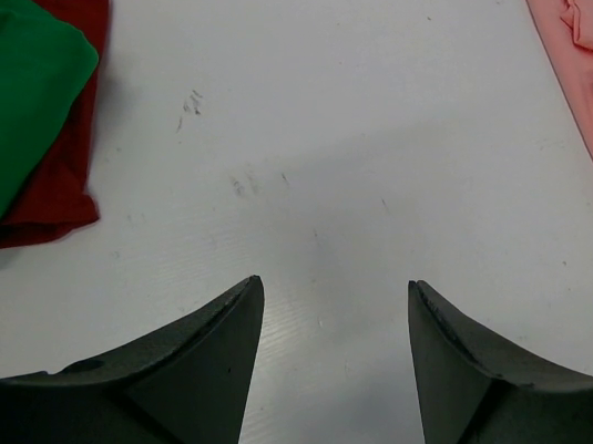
The dark red tee at (64, 189) is positioned to the gripper's left.
The green tee at (31, 79) lies roughly 27 centimetres from the fingertips.
